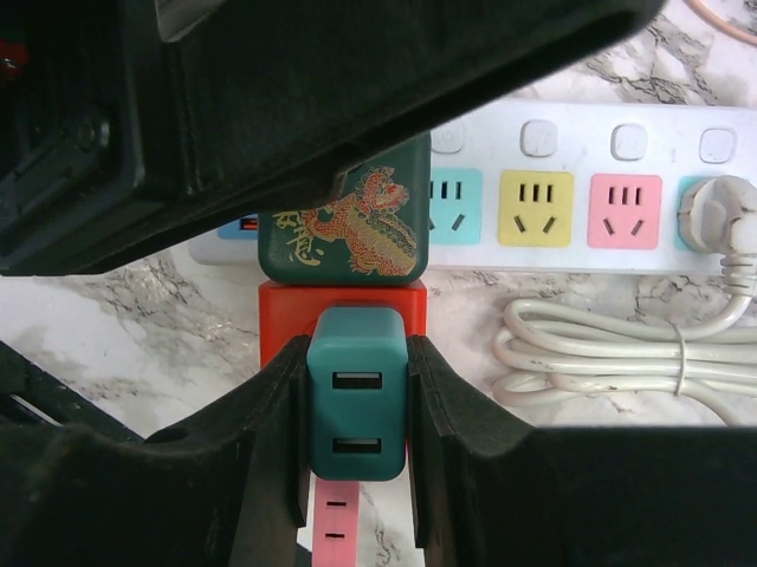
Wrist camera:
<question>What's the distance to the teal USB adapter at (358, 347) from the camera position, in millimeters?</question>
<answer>117 mm.</answer>
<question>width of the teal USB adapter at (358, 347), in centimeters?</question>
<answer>2.4 cm.</answer>
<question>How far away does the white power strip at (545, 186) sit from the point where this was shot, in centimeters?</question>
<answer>21.1 cm.</answer>
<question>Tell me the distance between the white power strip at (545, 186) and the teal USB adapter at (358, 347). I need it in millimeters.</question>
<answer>138 mm.</answer>
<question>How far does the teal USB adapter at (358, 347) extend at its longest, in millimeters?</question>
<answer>49 mm.</answer>
